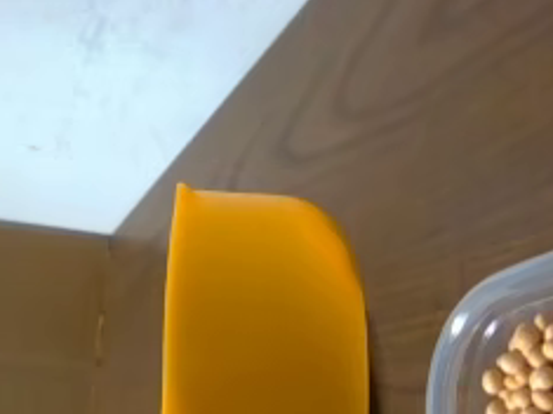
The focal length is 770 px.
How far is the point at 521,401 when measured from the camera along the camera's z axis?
0.781 ft

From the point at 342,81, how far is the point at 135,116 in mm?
343

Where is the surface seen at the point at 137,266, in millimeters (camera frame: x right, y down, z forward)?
(-194, 83, 1041)

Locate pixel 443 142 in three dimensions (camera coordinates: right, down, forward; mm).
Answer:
(81, -31, 410)

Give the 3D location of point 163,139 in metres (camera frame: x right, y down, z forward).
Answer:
(-0.132, -0.076, 0.875)

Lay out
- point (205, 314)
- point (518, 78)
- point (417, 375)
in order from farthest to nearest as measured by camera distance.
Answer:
point (417, 375), point (518, 78), point (205, 314)

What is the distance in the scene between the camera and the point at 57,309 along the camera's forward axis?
1.210 meters

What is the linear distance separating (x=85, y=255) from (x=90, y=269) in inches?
0.99

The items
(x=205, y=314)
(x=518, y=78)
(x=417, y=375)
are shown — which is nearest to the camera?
(x=205, y=314)

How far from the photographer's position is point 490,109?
37.9 centimetres

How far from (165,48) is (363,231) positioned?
0.298 meters

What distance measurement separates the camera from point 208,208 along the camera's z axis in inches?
4.87

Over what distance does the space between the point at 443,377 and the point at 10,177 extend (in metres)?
0.877

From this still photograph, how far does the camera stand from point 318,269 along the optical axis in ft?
0.400

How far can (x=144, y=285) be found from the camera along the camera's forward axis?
97.7 centimetres

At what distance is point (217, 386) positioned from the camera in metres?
0.106

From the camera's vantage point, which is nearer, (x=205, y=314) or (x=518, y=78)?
(x=205, y=314)

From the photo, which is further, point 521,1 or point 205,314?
point 521,1

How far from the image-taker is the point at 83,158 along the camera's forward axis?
3.084ft

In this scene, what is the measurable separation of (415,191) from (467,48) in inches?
2.96

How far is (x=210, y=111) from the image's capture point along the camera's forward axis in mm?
803

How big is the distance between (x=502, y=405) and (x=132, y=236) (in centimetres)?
88.6
